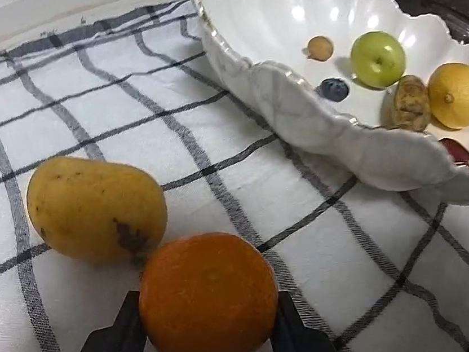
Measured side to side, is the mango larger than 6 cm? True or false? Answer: False
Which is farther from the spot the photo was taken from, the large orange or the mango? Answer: The mango
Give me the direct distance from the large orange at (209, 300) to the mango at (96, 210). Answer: Around 6.3 cm
